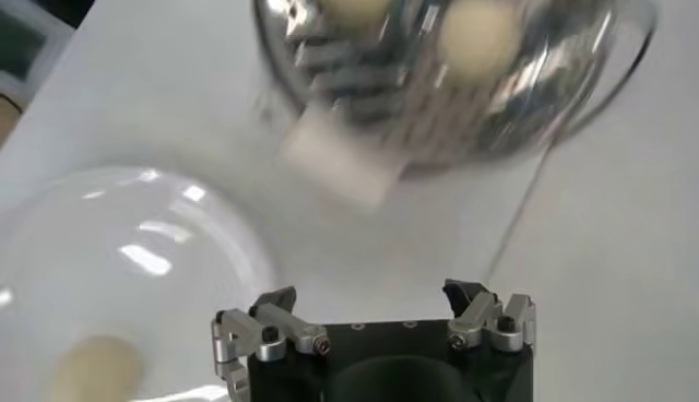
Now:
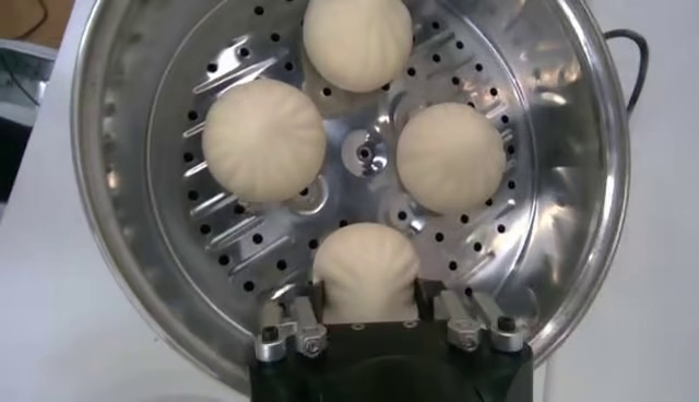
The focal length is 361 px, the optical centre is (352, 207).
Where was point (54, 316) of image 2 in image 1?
[123, 84]
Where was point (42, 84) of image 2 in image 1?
out of view
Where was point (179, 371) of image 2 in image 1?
[207, 167]
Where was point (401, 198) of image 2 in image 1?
[437, 59]
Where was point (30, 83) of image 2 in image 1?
out of view
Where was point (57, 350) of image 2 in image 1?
[119, 112]
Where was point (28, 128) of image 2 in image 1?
out of view
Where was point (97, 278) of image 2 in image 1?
[165, 68]
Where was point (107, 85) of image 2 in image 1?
out of view
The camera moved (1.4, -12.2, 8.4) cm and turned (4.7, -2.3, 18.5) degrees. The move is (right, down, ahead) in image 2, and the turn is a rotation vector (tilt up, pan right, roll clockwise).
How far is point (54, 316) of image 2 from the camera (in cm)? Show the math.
Same point in image 1: (123, 84)
Lens distortion: small
Without the rotation = (123, 84) rotated by (-4.7, 2.3, -18.5) degrees = (125, 191)
Disparity in y = 191 - 316 = -125 px
Pixels from centre = 191 - 207 = -16 px
Depth = (focal length × move down - pixels from centre × move ahead) / disparity = (361 × (-12.2) - (-16) × 8.4) / (-125) = (-4404.2 - (-134.4)) / (-125) = -4269.8 / (-125) = 34.2 cm
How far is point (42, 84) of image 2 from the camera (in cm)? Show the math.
Same point in image 1: out of view, so can't triangulate
Estimated depth ≈ 85.4 cm
